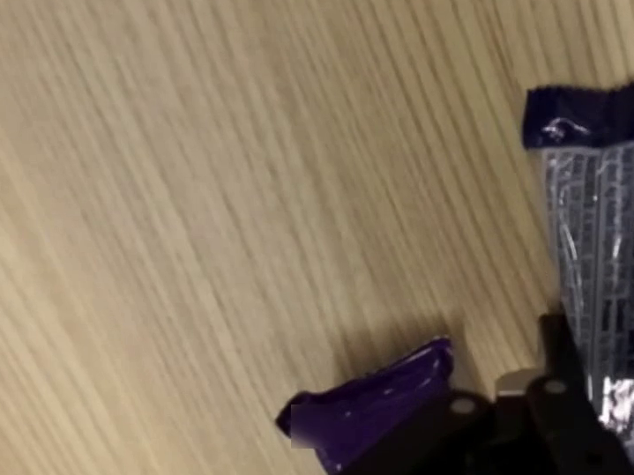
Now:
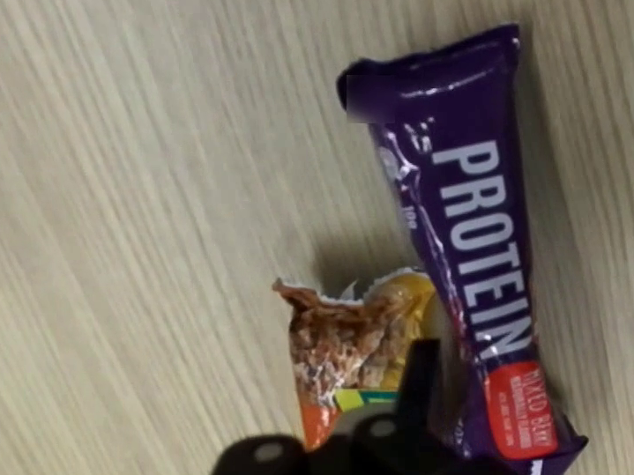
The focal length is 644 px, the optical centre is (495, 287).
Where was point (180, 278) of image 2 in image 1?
out of view
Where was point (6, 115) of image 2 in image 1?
out of view
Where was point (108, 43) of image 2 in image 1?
[54, 375]
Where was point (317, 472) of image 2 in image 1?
on the gripper
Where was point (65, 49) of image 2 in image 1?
[12, 383]
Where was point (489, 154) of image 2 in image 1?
hidden
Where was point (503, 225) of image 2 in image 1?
out of view
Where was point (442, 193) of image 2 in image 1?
out of view
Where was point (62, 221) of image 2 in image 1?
out of view
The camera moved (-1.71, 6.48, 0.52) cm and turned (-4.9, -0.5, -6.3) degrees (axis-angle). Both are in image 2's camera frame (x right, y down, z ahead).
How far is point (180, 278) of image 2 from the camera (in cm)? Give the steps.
In image 1: out of view, so can't triangulate
Estimated depth ≈ 21.2 cm
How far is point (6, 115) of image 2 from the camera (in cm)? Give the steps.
In image 1: out of view, so can't triangulate
Estimated depth ≈ 19.4 cm
